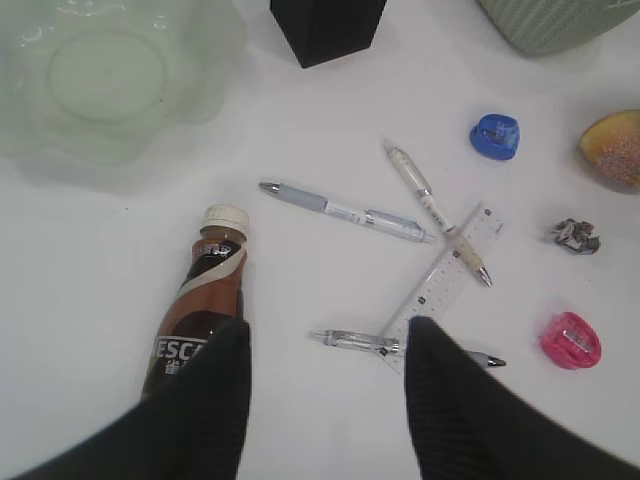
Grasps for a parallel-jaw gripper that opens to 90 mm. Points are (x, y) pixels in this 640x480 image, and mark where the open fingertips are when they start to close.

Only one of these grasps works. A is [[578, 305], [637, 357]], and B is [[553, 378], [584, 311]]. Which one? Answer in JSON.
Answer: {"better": "B", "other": "misses"}

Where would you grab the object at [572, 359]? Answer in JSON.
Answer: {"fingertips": [[539, 318], [600, 370]]}

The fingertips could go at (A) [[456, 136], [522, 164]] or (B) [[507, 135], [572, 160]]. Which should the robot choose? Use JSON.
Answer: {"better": "A", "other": "finger_hits_object"}

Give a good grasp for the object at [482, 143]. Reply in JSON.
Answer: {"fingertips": [[467, 117], [521, 165]]}

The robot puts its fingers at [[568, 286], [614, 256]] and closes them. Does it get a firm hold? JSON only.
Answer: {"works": false, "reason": "misses"}

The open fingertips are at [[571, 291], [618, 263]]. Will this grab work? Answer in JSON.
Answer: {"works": false, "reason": "misses"}

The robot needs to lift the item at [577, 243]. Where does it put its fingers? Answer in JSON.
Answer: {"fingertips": [[566, 260], [579, 218]]}

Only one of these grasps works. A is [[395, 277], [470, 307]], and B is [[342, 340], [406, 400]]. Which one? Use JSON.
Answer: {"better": "A", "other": "finger_hits_object"}

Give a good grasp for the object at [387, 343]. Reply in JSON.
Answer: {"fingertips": [[412, 254], [473, 306]]}

